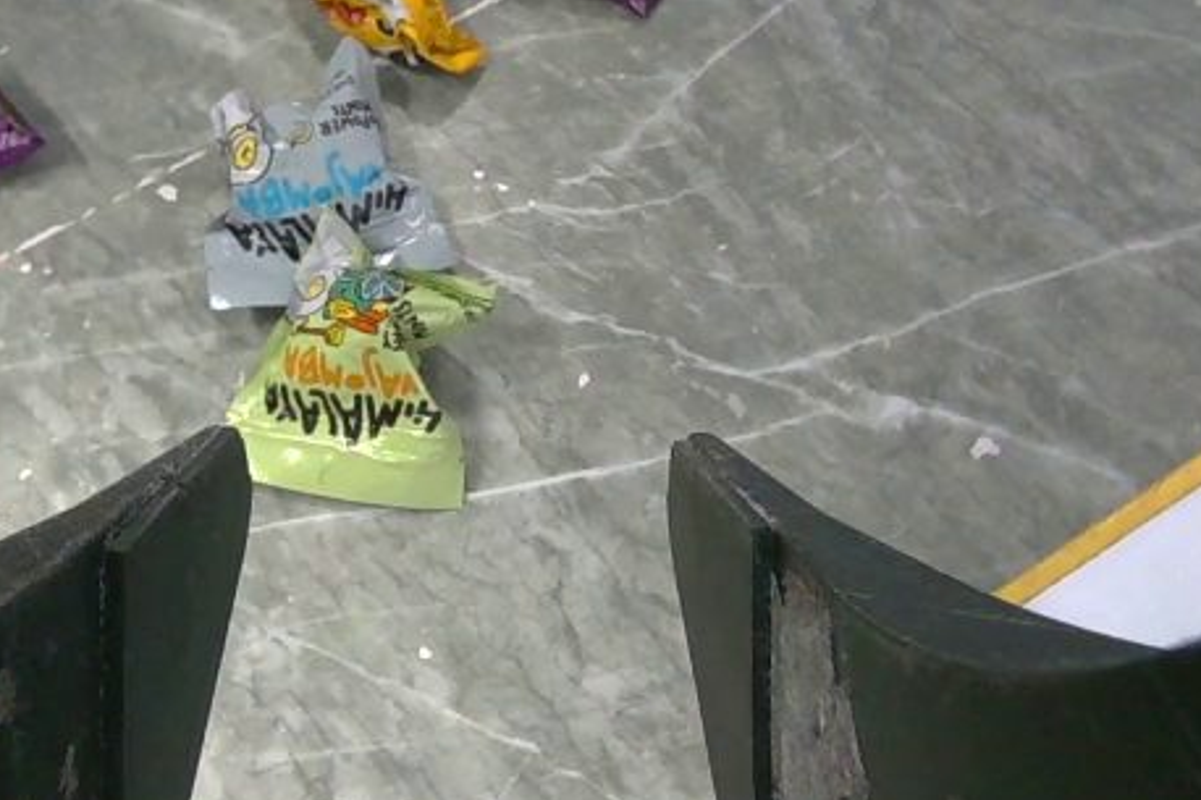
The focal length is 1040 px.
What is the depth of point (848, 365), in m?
0.370
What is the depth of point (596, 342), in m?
0.375
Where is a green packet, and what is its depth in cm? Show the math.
Location: (334, 413)
Opposite edges: (339, 496), (377, 266)
Span in the image = sqrt((377 - 339)**2 + (496 - 266)**2) = 233 px
Actual span ~ 7.9 cm
Depth = focal length * actual span / span in the image = 1040 * 7.9 / 233 = 35.3 cm
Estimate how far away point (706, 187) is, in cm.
40.0
